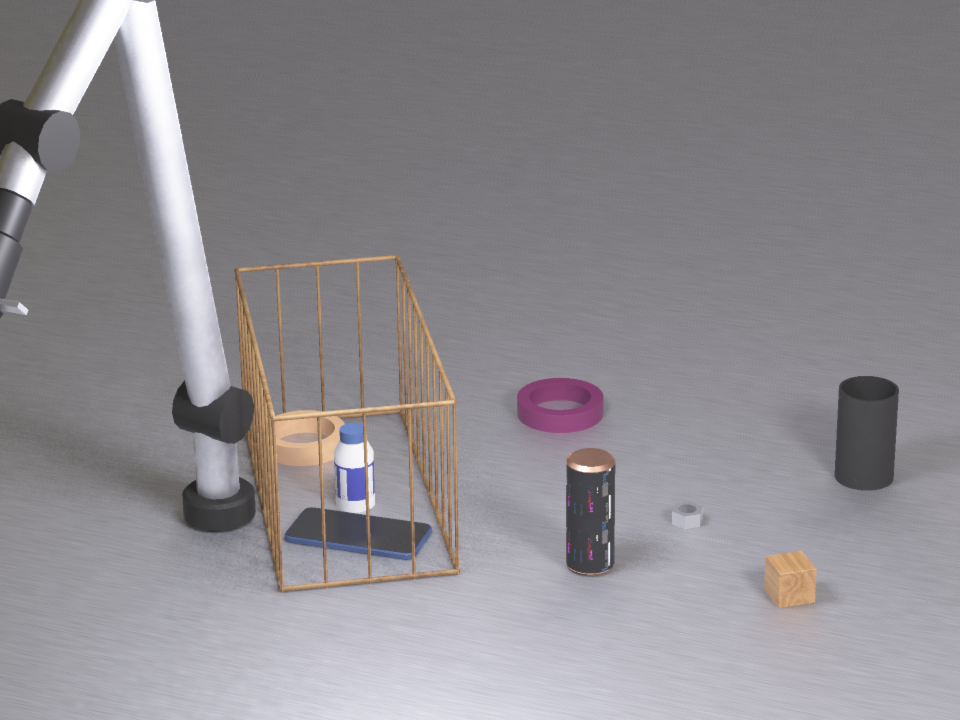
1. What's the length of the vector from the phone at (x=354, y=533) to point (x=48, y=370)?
Approximately 0.62 m.
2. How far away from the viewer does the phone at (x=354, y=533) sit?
Approximately 2.94 m.
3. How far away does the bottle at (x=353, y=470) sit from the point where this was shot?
Approximately 2.98 m.
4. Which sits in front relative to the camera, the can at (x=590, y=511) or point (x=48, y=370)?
The can at (x=590, y=511).
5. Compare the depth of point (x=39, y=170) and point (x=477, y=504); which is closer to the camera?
Point (x=39, y=170).
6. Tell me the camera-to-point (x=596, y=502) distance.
Approximately 2.82 m.
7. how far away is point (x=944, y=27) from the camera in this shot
Approximately 4.60 m.
